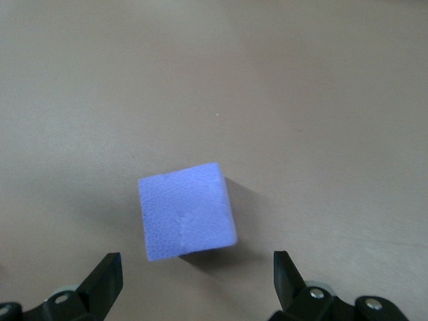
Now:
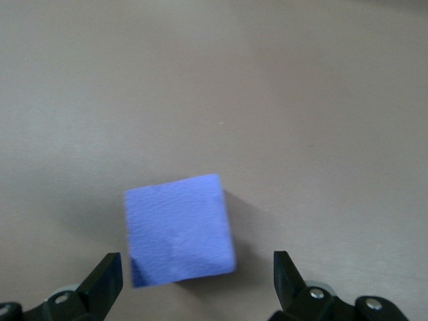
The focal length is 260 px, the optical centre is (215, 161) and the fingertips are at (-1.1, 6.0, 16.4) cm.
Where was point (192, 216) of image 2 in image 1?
[196, 199]
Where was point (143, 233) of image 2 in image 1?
[155, 215]
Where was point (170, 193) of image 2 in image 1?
[177, 180]
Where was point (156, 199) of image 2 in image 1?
[165, 186]
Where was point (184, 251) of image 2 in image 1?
[190, 228]
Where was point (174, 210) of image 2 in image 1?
[180, 195]
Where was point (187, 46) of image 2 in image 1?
[184, 46]
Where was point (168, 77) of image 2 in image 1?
[168, 76]
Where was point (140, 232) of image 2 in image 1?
[152, 214]
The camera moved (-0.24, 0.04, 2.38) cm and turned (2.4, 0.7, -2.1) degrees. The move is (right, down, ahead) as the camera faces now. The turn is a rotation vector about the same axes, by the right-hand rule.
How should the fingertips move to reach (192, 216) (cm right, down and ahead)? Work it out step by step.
Same point in image 1: (196, 199)
Lens distortion: small
With the camera's turn undone = (196, 199) rotated by (-2.4, -0.7, 2.1) degrees = (191, 209)
Parallax in y = 209 − 216 = -7 px, too small to triangulate
Depth ≈ 15.1 cm
Right of the camera = (x − centre x) × depth / focal length = (192 − 215) × 15.1 / 260 = -1.3 cm
Down from the camera = (y − centre y) × depth / focal length = (216 − 161) × 15.1 / 260 = 3.2 cm
From the fingertips = (right, down, depth) − fingertips = (-1.3, 3.2, 15.1) − (-1.1, 6.0, 16.4) = (-0.2, -2.8, -1.3) cm
Between the fingers? no
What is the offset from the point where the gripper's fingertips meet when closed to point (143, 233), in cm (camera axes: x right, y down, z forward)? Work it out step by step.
Same point in image 1: (155, 215)
Lens distortion: small
With the camera's turn undone = (155, 215) rotated by (-2.4, -0.7, 2.1) degrees = (149, 224)
Parallax in y = 224 − 233 = -9 px, too small to triangulate
Depth ≈ 15.1 cm
Right of the camera = (x − centre x) × depth / focal length = (143 − 215) × 15.1 / 260 = -4.2 cm
Down from the camera = (y − centre y) × depth / focal length = (233 − 161) × 15.1 / 260 = 4.2 cm
From the fingertips = (right, down, depth) − fingertips = (-4.2, 4.2, 15.1) − (-1.1, 6.0, 16.4) = (-3.1, -1.8, -1.3) cm
Between the fingers? no
